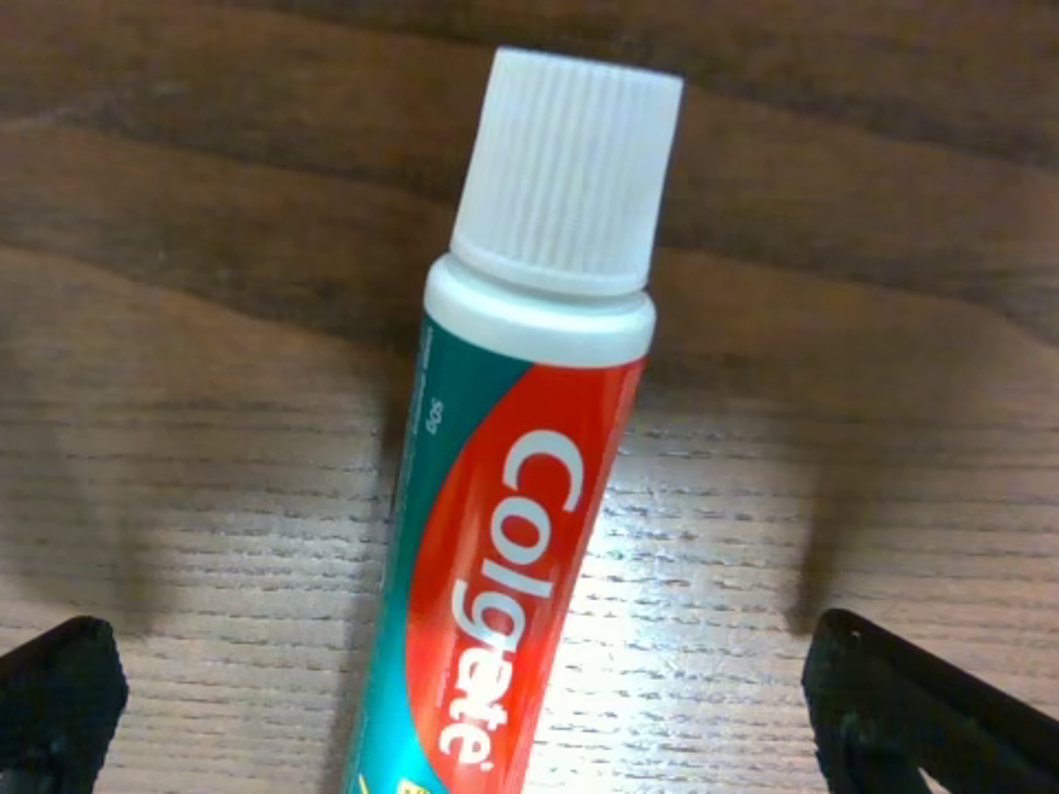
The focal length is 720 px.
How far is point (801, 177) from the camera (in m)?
0.074
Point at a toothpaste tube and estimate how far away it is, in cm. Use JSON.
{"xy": [537, 327], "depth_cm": 6.1}
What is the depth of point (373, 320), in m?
0.081
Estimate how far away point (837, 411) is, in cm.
8.5
